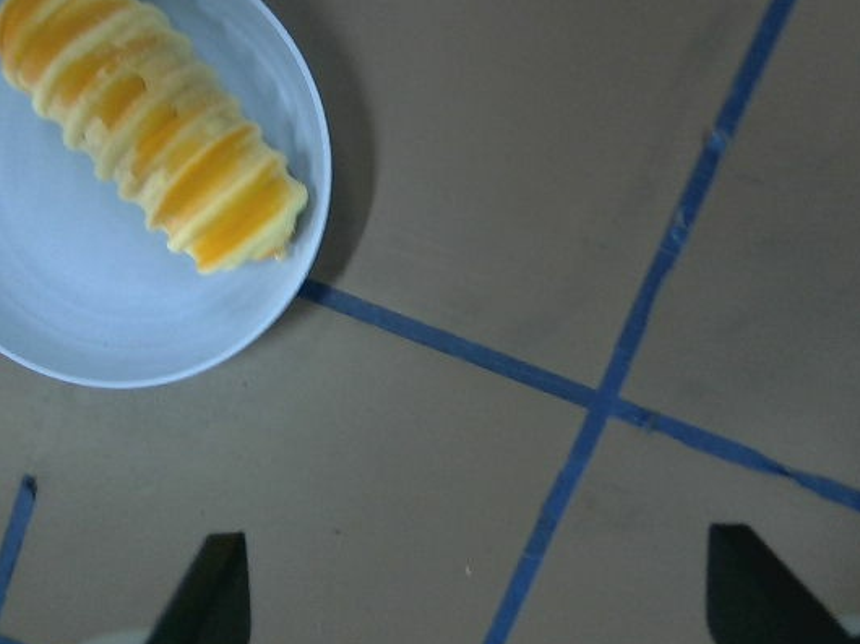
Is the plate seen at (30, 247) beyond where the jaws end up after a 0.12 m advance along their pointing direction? Yes
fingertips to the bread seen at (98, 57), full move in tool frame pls 0.141 m left / 0.128 m up / 0.159 m forward
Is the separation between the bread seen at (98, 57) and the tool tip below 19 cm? No
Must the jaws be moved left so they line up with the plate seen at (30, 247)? Yes
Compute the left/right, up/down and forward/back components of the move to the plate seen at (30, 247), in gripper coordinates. 0.197 m left / 0.047 m up / 0.205 m forward
